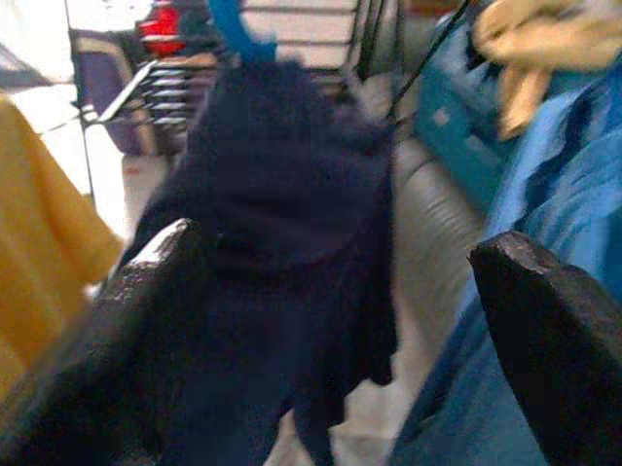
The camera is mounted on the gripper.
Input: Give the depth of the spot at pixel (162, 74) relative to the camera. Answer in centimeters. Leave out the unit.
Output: 93.7
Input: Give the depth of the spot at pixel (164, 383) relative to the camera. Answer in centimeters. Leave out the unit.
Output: 7.1
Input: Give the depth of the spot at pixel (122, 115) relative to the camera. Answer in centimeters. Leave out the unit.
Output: 73.2
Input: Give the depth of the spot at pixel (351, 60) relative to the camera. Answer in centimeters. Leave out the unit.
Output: 97.7
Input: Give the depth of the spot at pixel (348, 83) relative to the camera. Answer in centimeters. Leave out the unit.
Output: 97.0
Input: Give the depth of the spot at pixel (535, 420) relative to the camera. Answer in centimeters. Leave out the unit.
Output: 7.6
